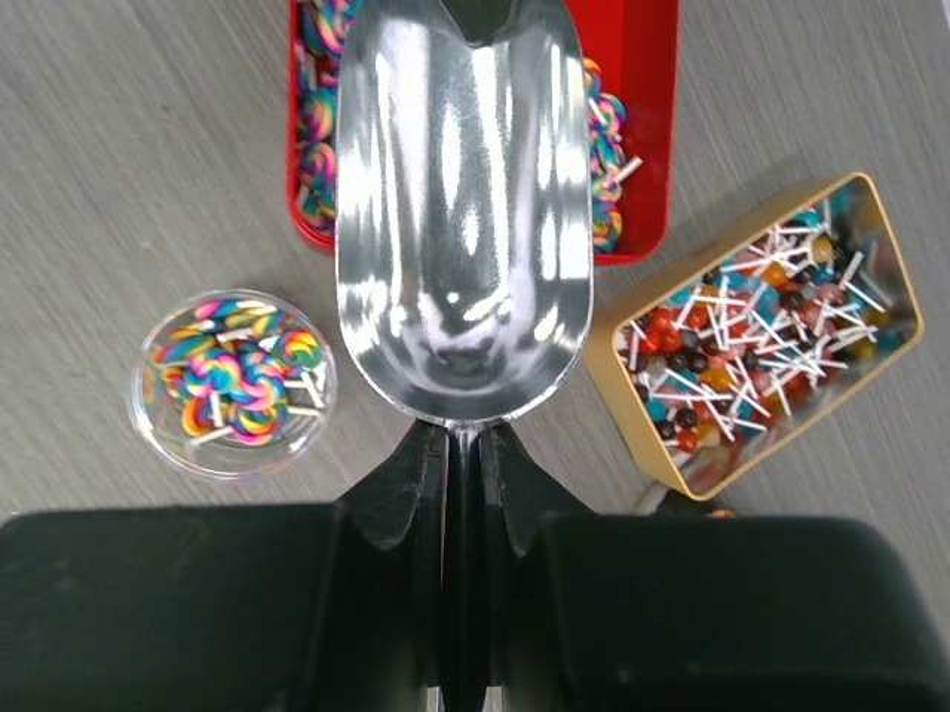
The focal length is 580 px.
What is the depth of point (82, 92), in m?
0.269
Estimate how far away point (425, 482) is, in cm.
9.4
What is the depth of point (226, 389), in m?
0.266
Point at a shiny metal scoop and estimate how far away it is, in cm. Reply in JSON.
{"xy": [463, 169], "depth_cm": 12.0}
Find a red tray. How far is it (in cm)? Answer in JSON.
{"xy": [628, 36], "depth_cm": 32.5}
